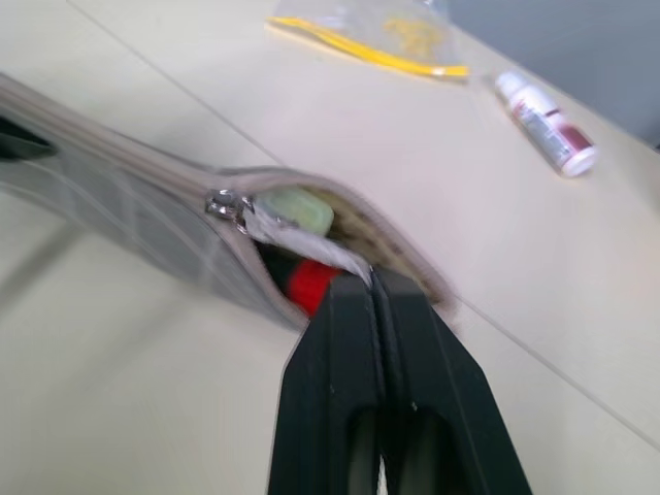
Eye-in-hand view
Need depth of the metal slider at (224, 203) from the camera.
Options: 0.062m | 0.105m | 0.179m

0.105m

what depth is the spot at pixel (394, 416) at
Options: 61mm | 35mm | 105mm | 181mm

61mm

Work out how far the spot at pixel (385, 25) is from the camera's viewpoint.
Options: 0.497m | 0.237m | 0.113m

0.497m

